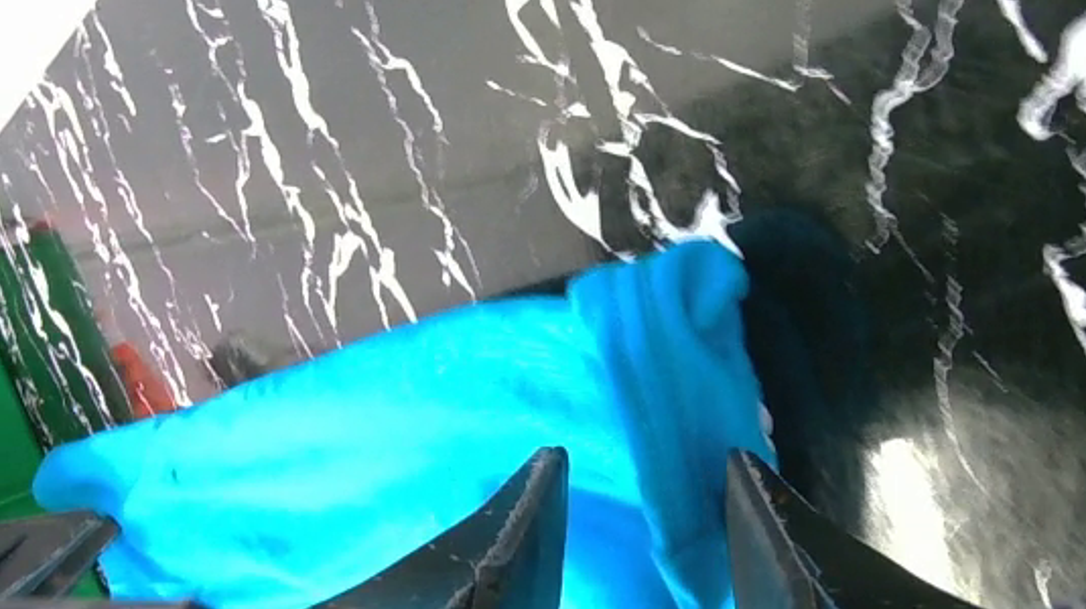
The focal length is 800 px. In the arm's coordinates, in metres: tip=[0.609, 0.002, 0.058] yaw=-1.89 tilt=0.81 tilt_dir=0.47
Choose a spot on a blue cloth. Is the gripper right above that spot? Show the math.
Blue cloth: at (260, 500)
Going straight down, the gripper lands at: (732, 408)
Offset right in the picture: about -0.234 m
Offset up in the picture: about -0.102 m
Picture right, in the arm's axes = (cos(yaw), sin(yaw)) = (cos(-1.89), sin(-1.89)) = (-0.314, -0.949)
Picture up, in the arm's axes = (-sin(yaw), cos(yaw)) = (0.949, -0.314)
Move = offset right * picture right + offset up * picture up = -0.234 * (-0.314, -0.949) + (-0.102) * (0.949, -0.314) = (-0.023, 0.254) m
Target = tip + move = (0.609, 0.002) + (-0.023, 0.254) = (0.586, 0.256) m
Length of the move = sqrt((-0.023)^2 + 0.254^2) = 0.255 m
Lined up (within 0.02 m)? 0.255 >= 0.02, so no
